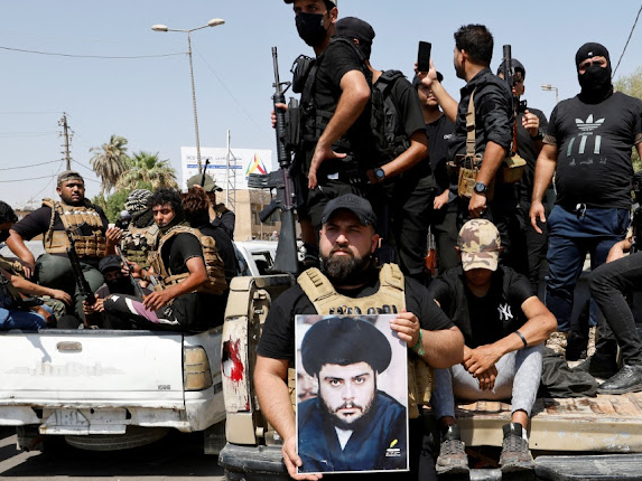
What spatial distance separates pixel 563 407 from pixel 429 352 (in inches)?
42.0

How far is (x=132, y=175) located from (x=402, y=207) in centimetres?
5002

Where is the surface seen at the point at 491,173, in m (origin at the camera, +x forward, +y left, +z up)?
(4.22, -1.01, 0.40)

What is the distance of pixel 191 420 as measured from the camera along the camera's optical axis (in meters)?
5.04

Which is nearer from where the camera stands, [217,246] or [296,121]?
[296,121]

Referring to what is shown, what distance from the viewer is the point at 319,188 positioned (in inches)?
159

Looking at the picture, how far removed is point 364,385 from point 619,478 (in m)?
1.14

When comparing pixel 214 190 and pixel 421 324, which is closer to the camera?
pixel 421 324

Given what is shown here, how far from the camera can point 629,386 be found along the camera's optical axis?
365cm

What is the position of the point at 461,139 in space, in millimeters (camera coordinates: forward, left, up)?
(4623, -910, 659)

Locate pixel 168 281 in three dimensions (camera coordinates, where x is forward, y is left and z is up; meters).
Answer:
(5.37, 1.13, -0.30)

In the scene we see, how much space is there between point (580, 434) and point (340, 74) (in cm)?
217

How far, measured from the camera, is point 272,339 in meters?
2.75

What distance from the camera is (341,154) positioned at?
4.02 meters

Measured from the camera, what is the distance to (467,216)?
174 inches

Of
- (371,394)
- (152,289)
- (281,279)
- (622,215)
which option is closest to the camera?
(371,394)

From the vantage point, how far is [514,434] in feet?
9.69

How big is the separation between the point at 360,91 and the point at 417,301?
142 cm

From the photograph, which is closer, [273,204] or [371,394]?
[371,394]

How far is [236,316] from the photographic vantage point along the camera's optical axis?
330 centimetres

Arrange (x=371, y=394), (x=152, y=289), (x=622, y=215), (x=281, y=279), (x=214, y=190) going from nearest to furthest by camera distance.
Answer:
(x=371, y=394), (x=281, y=279), (x=622, y=215), (x=152, y=289), (x=214, y=190)

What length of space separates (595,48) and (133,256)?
3.80 meters

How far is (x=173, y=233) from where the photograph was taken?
17.9 ft
